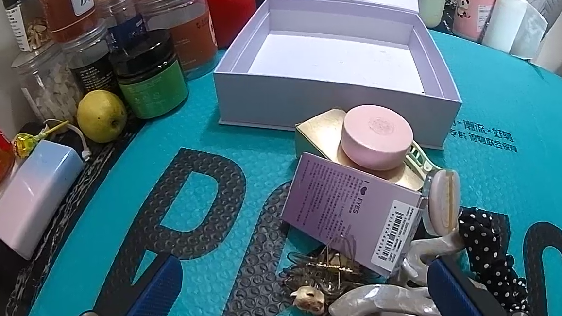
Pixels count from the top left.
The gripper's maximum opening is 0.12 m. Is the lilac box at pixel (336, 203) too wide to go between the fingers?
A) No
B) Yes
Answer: A) No
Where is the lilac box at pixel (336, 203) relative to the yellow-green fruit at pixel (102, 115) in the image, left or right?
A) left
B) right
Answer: B) right
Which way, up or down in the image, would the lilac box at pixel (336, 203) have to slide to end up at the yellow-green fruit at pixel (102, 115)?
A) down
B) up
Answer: B) up
